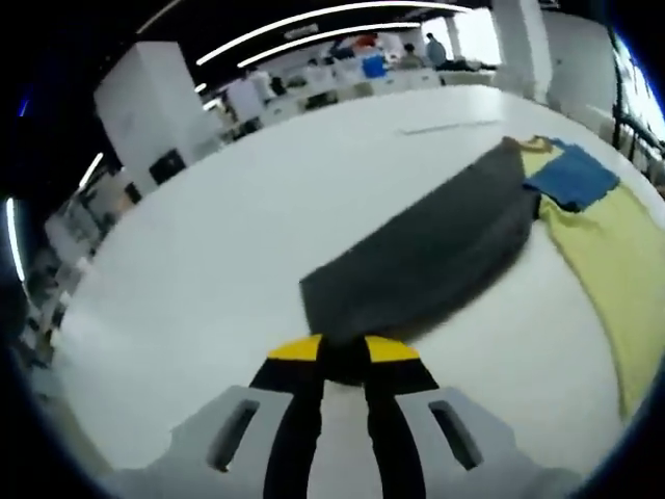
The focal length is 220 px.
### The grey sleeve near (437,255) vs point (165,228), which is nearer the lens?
Pretty sure it's the grey sleeve near (437,255).

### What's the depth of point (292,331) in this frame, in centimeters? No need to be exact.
About 16 cm.

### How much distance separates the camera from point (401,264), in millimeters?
I'd estimate 166 mm.

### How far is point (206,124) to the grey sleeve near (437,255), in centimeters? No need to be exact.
Close to 250 cm.

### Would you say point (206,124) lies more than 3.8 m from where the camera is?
No.

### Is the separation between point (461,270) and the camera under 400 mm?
Yes.

